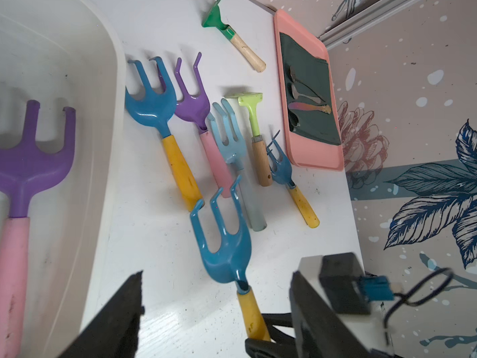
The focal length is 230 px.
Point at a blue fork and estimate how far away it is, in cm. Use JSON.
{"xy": [232, 149], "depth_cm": 37.7}
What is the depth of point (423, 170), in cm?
60.1
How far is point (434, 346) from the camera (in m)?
0.601
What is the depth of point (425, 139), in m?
0.597
